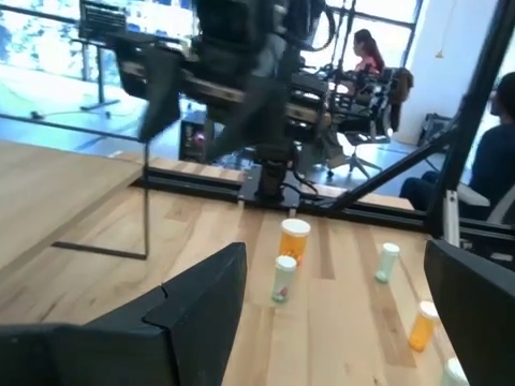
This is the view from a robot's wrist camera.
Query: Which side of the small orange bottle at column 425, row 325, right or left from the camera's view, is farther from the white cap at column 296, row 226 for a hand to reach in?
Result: right
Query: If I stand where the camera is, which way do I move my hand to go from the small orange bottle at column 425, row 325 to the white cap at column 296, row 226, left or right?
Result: left
